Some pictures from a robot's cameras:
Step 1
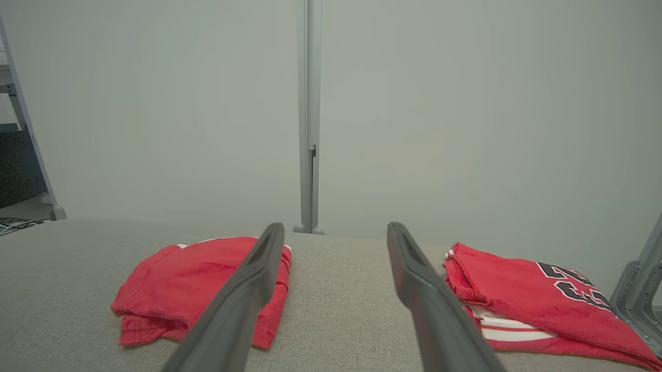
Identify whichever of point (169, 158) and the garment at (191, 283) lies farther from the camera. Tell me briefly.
Farther: point (169, 158)
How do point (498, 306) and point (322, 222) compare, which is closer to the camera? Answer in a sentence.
Point (498, 306) is the nearer one.
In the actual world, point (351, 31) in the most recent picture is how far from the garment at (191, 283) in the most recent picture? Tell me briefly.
Looks like 26.3 inches.
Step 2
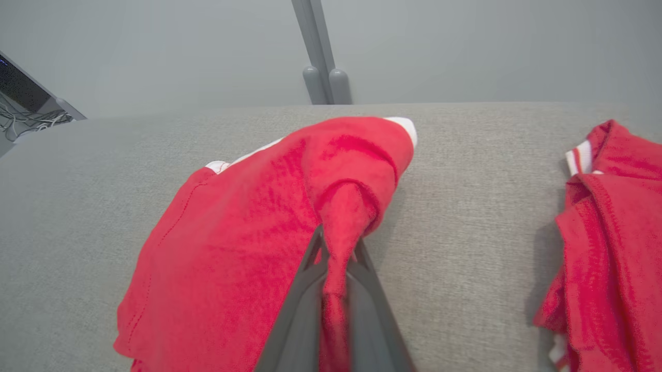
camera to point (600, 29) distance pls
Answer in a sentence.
It's roughly 13.9 inches from the lens.
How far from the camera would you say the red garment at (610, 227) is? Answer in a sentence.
It's 4.6 inches away.
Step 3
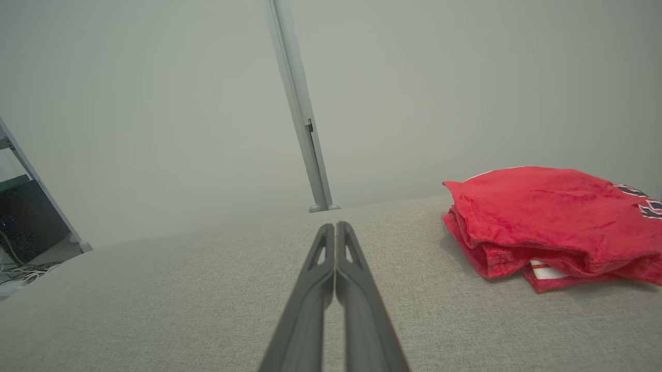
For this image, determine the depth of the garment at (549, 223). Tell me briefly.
8.8 inches, roughly.
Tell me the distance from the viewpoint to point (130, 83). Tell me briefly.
Looks like 28.0 inches.
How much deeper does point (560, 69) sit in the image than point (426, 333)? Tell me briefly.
Approximately 14.3 inches.
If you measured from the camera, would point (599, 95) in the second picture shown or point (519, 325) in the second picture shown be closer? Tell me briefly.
Going with point (519, 325) in the second picture shown.
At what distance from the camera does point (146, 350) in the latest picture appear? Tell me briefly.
Approximately 9.7 inches.
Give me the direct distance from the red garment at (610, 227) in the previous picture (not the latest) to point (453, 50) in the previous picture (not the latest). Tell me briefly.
Just about 17.4 inches.
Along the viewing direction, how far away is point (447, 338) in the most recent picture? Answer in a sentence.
Its depth is about 7.8 inches.
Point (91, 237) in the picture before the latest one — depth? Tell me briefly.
9.1 inches, roughly.
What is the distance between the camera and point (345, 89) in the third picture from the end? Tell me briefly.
Around 26.8 inches.
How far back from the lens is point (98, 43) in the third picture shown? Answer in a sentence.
Its depth is about 26.3 inches.
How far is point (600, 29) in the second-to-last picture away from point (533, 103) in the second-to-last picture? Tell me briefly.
~12.1 inches
